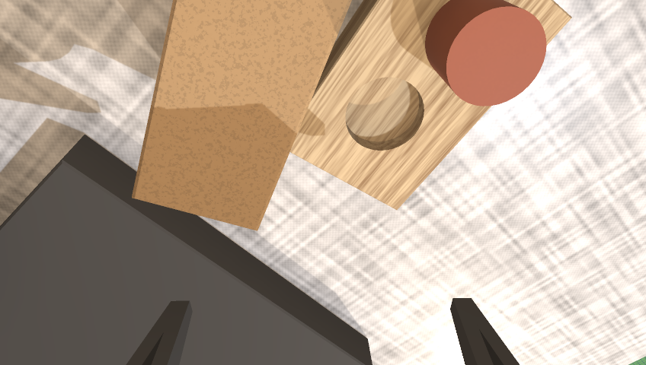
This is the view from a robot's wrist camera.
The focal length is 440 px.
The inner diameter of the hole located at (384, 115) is 1 inch.
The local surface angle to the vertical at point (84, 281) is 90°.
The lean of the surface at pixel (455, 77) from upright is 90°.
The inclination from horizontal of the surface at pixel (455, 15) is 90°.
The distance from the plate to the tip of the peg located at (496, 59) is 1 inch.
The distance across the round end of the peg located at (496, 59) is 1 inch.
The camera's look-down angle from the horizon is 57°.
